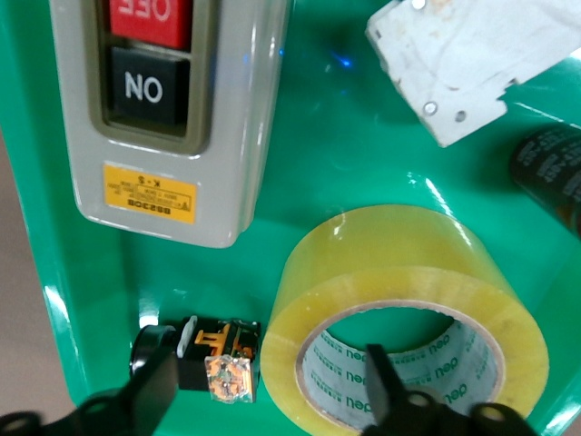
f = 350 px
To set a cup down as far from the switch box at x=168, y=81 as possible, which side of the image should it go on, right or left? right
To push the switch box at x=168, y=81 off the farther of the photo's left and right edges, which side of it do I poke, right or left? left
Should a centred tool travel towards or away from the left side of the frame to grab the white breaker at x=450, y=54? away from
